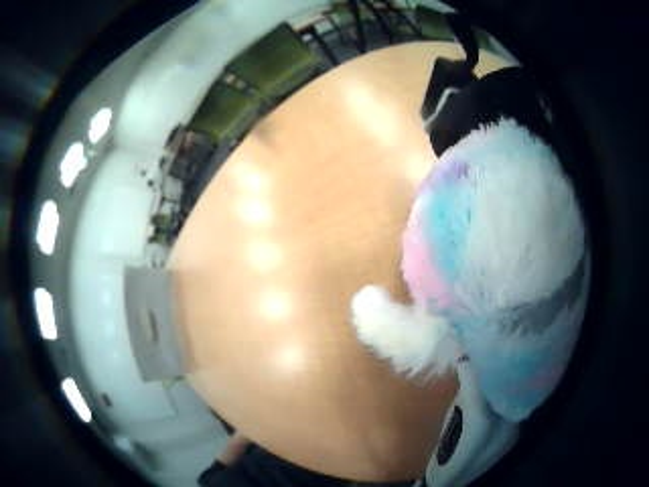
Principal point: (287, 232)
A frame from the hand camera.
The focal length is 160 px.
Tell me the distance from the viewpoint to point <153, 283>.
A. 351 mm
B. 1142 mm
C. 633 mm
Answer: A
